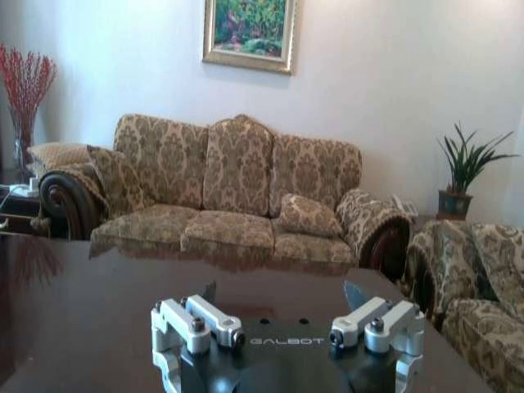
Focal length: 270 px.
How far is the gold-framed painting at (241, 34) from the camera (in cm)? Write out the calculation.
True span ~ 79.6 cm
Edge pixels: (205, 32), (294, 37)
Span in the image = sqrt((294 - 205)**2 + (37 - 32)**2) = 89 px
Distance from the camera = focal length * true span / span in the image = 270 * 79.6 / 89 = 241.5 cm
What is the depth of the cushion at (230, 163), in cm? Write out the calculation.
True span ~ 50.7 cm
Edge pixels: (207, 162), (269, 166)
Span in the image = sqrt((269 - 207)**2 + (166 - 162)**2) = 62 px
Distance from the camera = focal length * true span / span in the image = 270 * 50.7 / 62 = 220.8 cm
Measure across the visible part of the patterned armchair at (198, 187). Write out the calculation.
True span ~ 213.3 cm
Edge pixels: (45, 175), (385, 202)
Span in the image = sqrt((385 - 45)**2 + (202 - 175)**2) = 341 px
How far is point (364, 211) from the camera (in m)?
1.757
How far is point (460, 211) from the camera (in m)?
2.360
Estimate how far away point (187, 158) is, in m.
2.180
